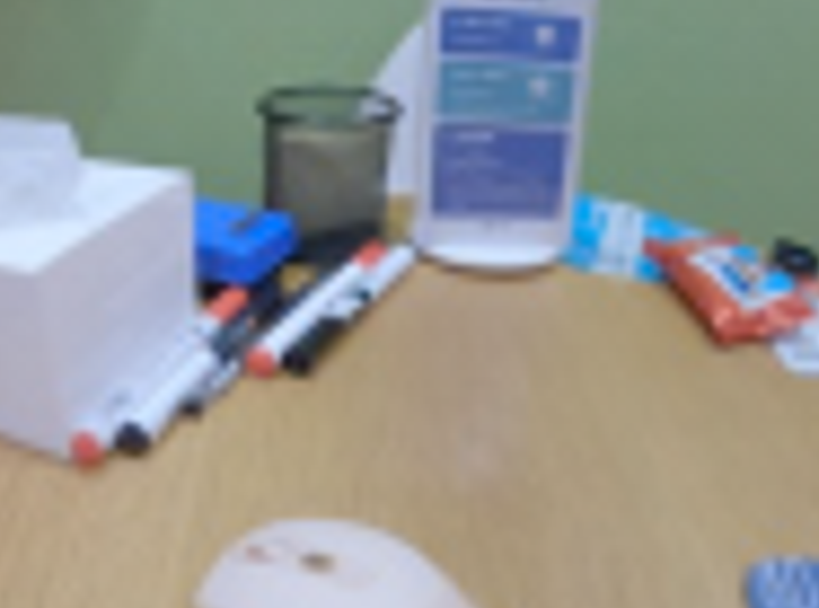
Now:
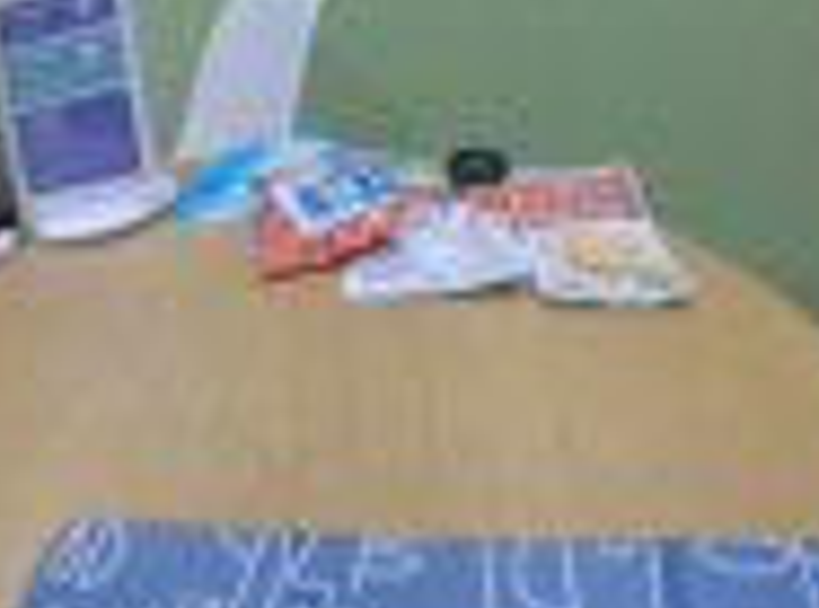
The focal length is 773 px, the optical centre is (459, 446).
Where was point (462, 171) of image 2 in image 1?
[788, 263]
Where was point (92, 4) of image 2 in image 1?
[553, 39]
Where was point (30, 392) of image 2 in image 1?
[584, 431]
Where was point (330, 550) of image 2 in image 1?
out of view
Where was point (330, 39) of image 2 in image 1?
hidden
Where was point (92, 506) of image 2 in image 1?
[747, 546]
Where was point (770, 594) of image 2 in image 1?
out of view
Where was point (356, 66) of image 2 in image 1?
hidden
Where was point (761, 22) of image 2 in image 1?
out of view
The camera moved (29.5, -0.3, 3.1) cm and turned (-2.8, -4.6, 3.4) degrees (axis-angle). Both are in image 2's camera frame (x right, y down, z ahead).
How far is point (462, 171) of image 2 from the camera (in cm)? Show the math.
In image 1: (788, 263)
Lens distortion: too large to triangulate
Depth: about 49.8 cm
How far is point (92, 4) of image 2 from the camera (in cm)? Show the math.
In image 1: (553, 39)
Lens distortion: too large to triangulate
Depth: about 36.8 cm
